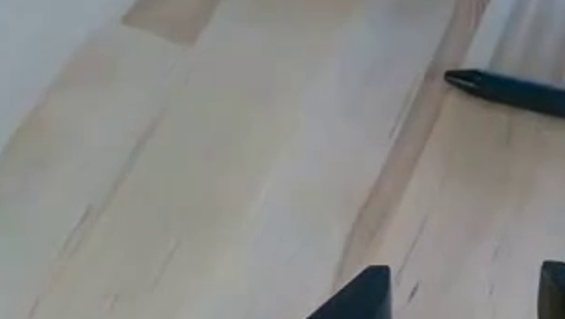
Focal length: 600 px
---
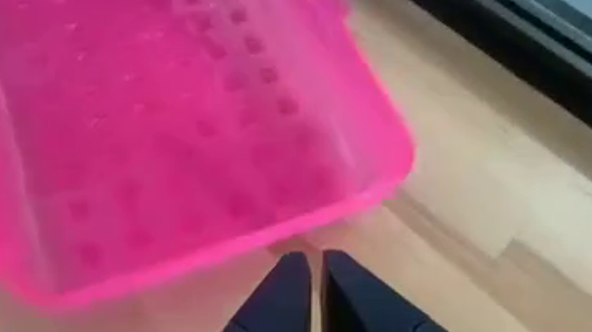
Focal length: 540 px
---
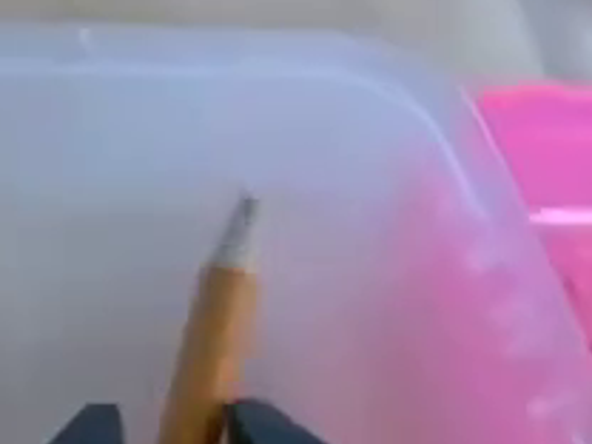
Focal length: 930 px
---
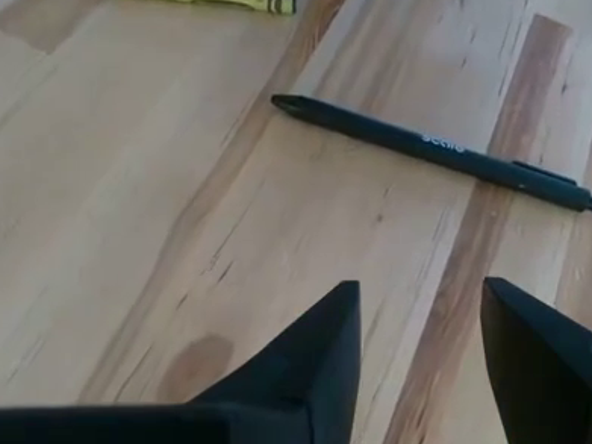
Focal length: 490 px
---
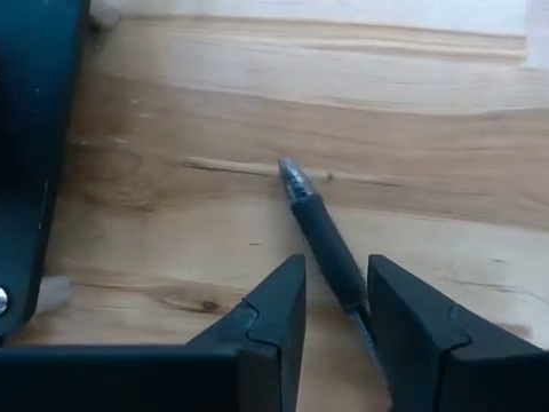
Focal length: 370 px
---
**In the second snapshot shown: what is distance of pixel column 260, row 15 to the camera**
about 24.5 cm

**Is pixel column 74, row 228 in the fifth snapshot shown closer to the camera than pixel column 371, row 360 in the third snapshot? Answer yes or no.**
yes

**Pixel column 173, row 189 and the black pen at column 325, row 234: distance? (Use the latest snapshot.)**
about 5.9 cm

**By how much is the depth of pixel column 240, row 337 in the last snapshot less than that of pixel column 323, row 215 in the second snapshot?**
13.4 cm

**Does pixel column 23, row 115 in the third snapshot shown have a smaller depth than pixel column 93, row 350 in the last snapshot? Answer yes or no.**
no

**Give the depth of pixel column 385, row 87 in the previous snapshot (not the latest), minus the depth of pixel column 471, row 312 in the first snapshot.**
4.7 cm

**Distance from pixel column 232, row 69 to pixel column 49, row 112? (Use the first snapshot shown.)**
about 6.5 cm

